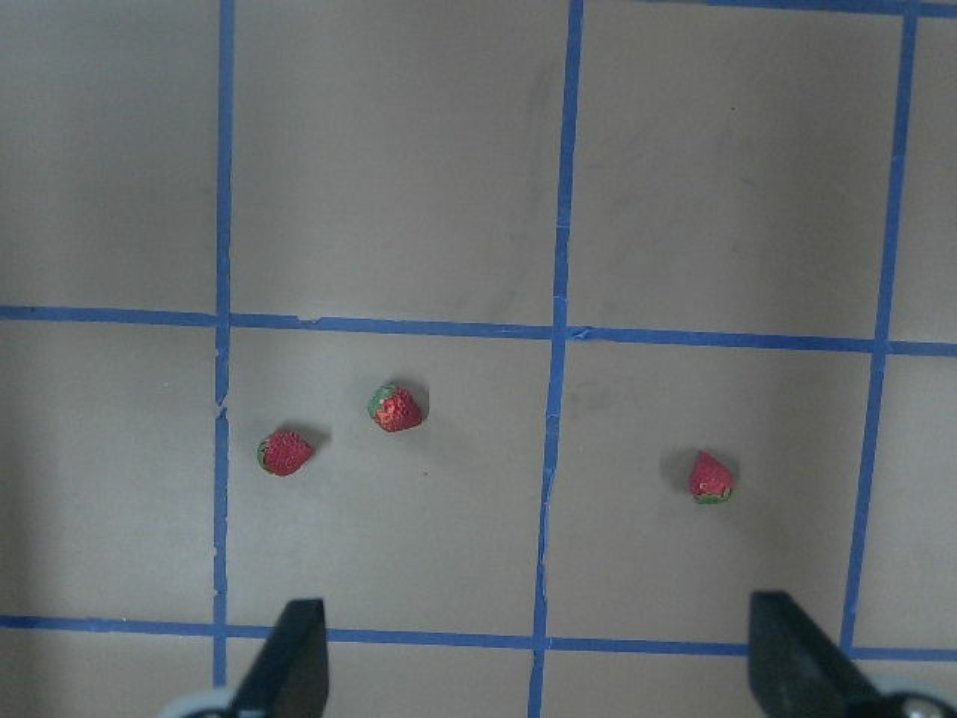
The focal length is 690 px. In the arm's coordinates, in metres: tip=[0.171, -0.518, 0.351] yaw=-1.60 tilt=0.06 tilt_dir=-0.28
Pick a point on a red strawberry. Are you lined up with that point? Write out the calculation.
Red strawberry: pixel (284, 452)
Where the gripper would land: (495, 419)
Offset right in the image ≈ -0.148 m
Offset up in the image ≈ -0.016 m
Image right, in the arm's axes = (cos(yaw), sin(yaw)) = (cos(-1.60), sin(-1.60)) = (-0.029, -1.000)
Image up, in the arm's axes = (-sin(yaw), cos(yaw)) = (1.000, -0.029)
Move = offset right × image right + offset up × image up = -0.148 × (-0.029, -1.000) + (-0.016) × (1.000, -0.029) = (-0.012, 0.148) m
Target = tip + move = (0.171, -0.518) + (-0.012, 0.148) = (0.159, -0.370) m
Length of the move = √((-0.012)² + 0.148²) = 0.148 m
Lined up (within 0.02 m)? 0.148 ≥ 0.02, so no
